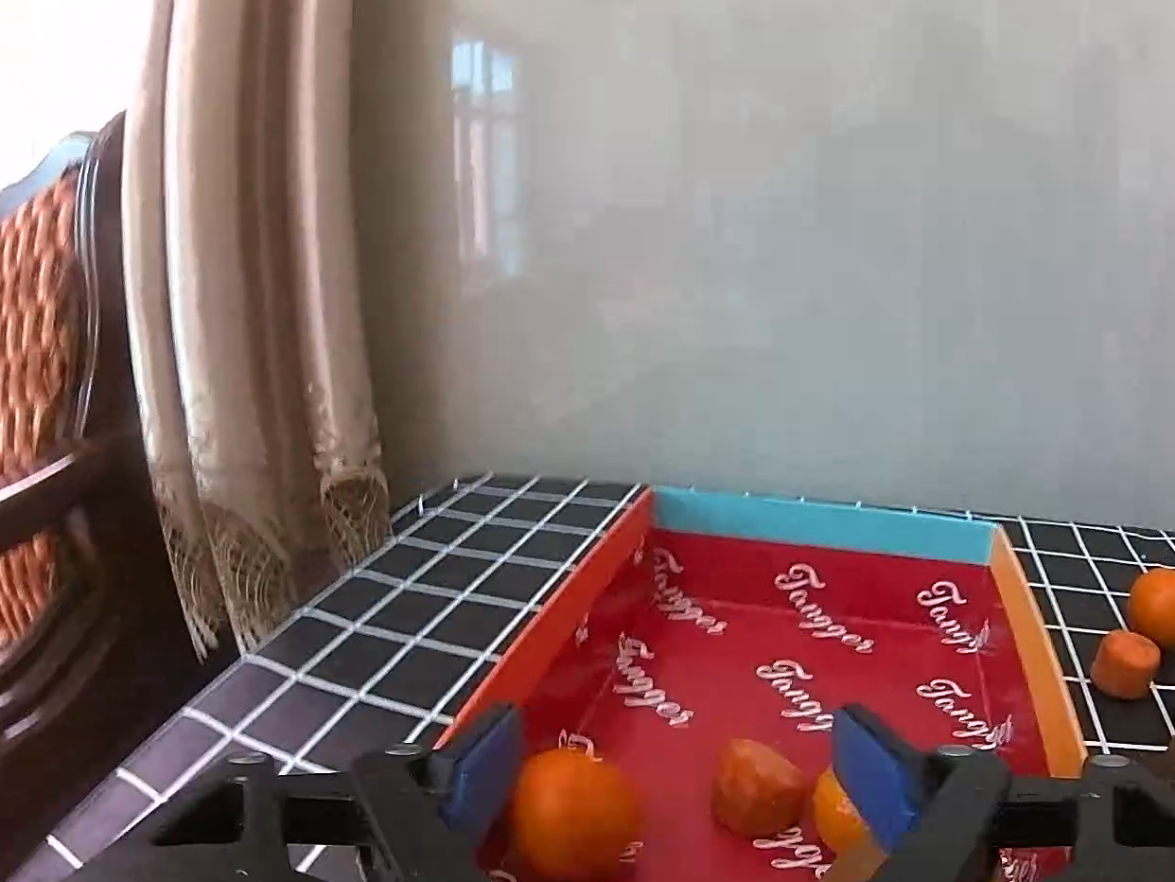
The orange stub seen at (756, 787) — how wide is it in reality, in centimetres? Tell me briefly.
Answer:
Around 2.9 cm, I'd say.
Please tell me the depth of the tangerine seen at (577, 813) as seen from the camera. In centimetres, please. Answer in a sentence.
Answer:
The tangerine seen at (577, 813) sits about 18.1 cm away.
